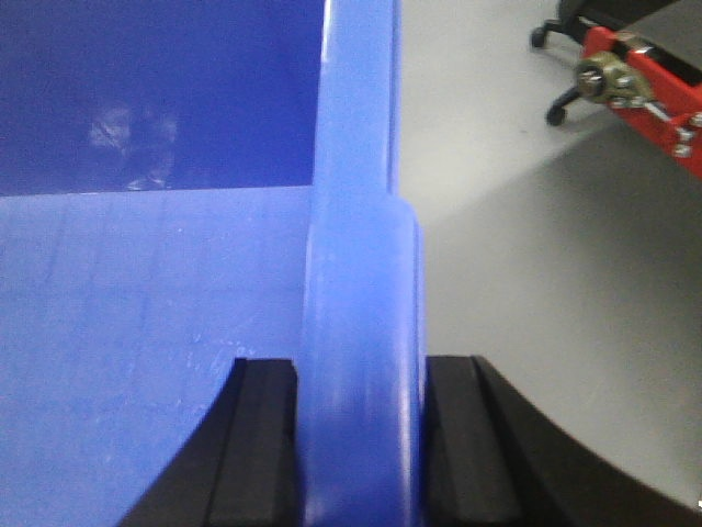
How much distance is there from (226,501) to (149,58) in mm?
205

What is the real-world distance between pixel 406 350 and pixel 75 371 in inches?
9.18

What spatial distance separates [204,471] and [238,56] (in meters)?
0.19

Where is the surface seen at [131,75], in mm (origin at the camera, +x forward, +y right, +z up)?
(238, -95, 74)

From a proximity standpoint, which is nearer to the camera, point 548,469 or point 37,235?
point 548,469

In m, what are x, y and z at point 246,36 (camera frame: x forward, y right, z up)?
(0.230, -0.044, 0.088)

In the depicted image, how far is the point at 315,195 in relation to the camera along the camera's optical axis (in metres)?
0.13

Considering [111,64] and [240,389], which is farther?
[111,64]

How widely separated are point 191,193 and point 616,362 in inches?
38.45

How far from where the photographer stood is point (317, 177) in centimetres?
12.6

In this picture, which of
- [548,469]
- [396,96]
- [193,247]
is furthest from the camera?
[193,247]

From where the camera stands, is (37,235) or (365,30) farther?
(37,235)

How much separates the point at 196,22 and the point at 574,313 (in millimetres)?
992

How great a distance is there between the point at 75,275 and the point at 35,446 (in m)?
0.09

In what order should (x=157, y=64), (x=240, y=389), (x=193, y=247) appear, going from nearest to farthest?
(x=240, y=389) < (x=157, y=64) < (x=193, y=247)

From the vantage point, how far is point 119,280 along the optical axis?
0.994 feet

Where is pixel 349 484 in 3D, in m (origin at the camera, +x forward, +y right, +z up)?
(0.097, 0.000, -0.042)

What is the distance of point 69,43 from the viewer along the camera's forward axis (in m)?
0.24

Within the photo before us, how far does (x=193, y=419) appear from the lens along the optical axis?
0.27m

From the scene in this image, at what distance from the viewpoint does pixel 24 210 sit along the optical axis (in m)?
0.32

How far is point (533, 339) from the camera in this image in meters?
1.05

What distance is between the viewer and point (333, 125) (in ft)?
0.41

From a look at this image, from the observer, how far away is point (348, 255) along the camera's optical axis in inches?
4.21
